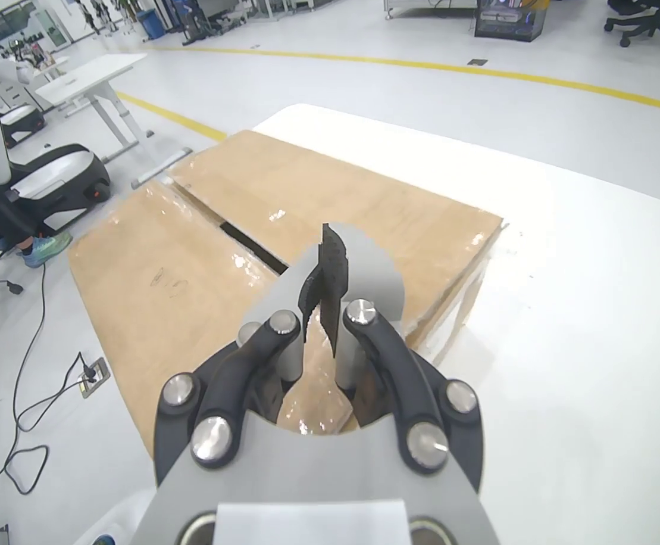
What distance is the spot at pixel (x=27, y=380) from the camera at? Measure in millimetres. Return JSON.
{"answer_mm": 1132}

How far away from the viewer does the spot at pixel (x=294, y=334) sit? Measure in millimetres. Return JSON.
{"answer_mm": 85}

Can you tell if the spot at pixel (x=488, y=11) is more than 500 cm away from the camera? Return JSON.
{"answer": false}

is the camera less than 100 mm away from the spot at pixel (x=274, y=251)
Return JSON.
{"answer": false}

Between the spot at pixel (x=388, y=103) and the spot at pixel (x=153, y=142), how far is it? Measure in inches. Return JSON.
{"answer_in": 72}

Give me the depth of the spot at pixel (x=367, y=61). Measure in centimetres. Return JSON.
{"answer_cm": 224}

